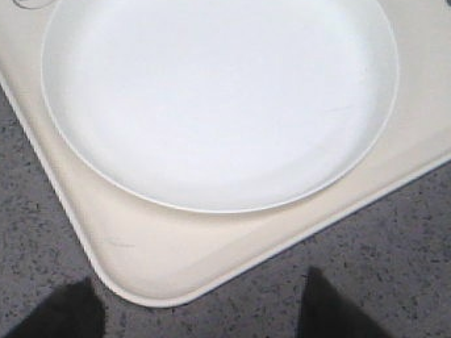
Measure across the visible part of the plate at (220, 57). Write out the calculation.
True span ≈ 18.4 cm
Edges: (42, 69), (397, 69)
Span in pixels = 397 − 42 = 355 px
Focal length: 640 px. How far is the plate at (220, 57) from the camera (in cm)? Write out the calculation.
Distance = focal length × true span ÷ span in pixels = 640 × 18.4 ÷ 355 = 33.2 cm
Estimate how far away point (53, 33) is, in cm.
34.5
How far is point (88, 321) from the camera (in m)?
0.116
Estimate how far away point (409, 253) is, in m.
0.307
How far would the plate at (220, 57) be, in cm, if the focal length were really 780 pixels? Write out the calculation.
Distance = focal length × true span ÷ span in pixels = 780 × 18.4 ÷ 355 = 40.4 cm
